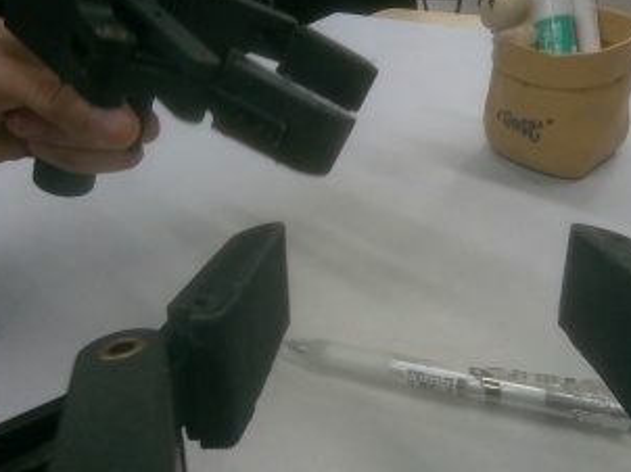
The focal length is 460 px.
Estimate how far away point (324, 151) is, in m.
0.143
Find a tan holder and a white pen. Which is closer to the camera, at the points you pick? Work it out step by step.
Tan holder: pixel (558, 115), depth: about 24.3 cm
White pen: pixel (577, 399), depth: about 16.0 cm
Compare the depths: 16.0 < 24.3
Answer: white pen
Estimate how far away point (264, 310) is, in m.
0.082
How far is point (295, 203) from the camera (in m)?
0.297
